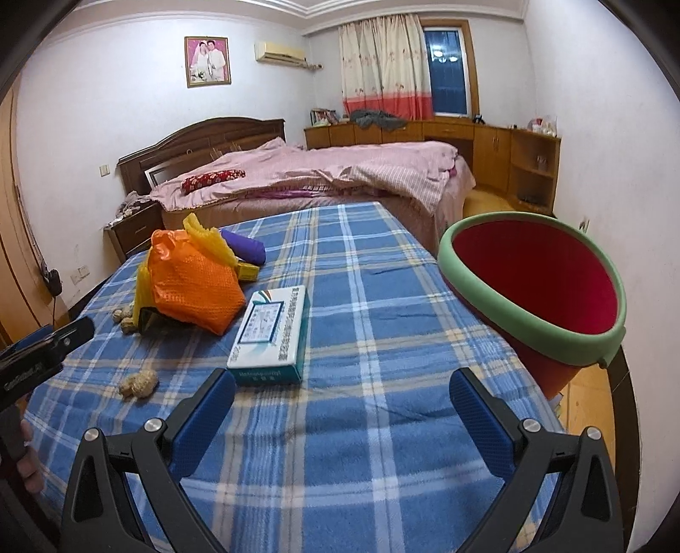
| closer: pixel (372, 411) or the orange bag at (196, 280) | pixel (372, 411) |
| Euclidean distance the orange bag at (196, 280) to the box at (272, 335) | 0.09 m |
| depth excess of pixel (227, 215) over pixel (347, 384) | 1.04 m |
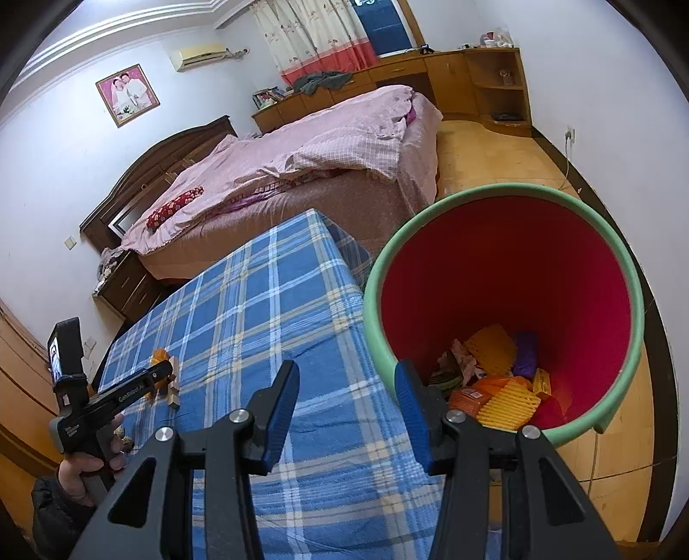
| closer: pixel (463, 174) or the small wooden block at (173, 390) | the small wooden block at (173, 390) |
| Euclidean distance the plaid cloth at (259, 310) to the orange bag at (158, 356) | 0.15 m |
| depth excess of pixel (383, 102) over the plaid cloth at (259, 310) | 0.81 m |
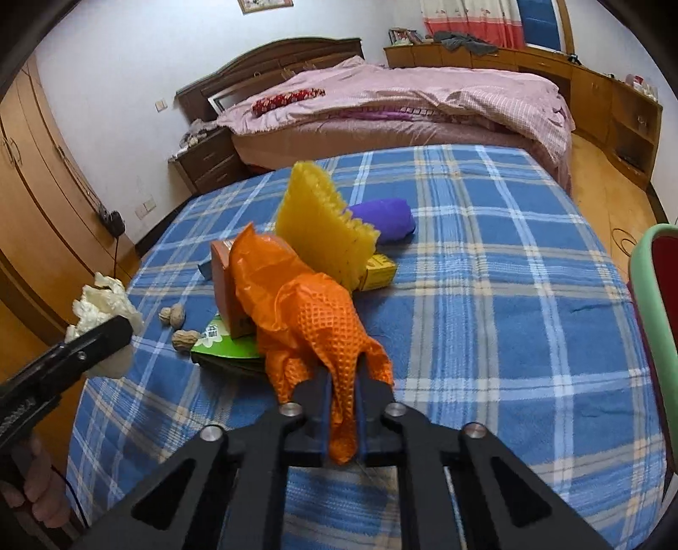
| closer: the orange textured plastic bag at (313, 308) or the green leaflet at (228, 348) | the orange textured plastic bag |
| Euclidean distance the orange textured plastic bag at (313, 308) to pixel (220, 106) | 2.20 m |
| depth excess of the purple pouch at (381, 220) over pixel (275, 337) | 0.06 m |
